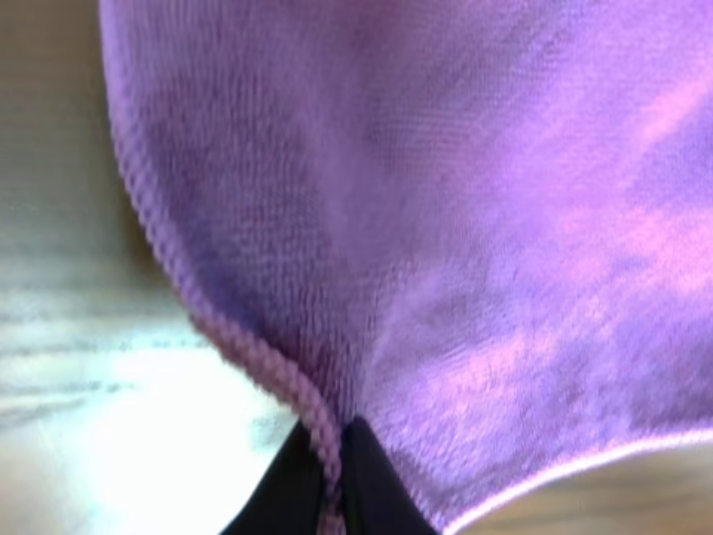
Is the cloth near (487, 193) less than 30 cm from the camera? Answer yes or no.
Yes
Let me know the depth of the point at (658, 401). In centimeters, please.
16
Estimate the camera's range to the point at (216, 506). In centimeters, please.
14
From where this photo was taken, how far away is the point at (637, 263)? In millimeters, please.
154
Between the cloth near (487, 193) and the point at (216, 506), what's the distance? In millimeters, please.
116
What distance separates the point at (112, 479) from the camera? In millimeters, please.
124
